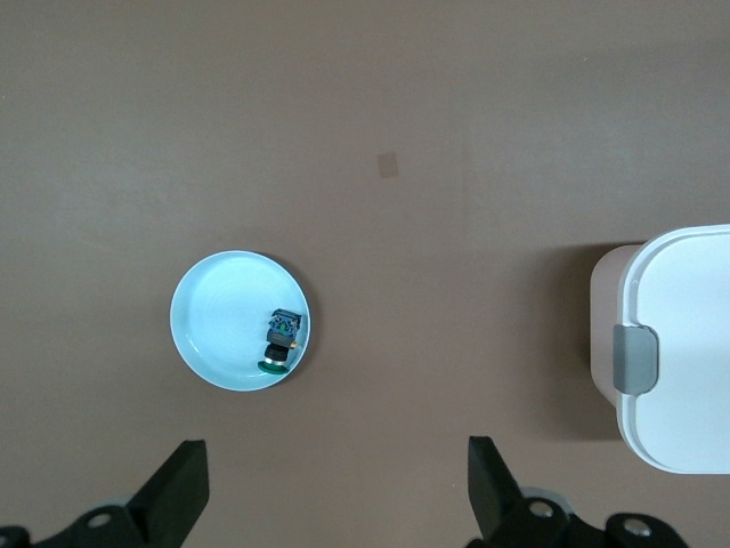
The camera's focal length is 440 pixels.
Which sits closer to the camera, point 702,274 or point 92,312, in this frame? Answer in a sentence.
Looking at point 702,274 and point 92,312, the camera sits closer to point 702,274.
How much distance separates the camera from the blue plate at 221,325? Answer in a sentence.
The picture puts the blue plate at 221,325 at a depth of 58.9 cm.
Estimate the distance from the camera to point 139,164. Answer in a sentence.
Point 139,164 lies at roughly 57.3 cm from the camera.
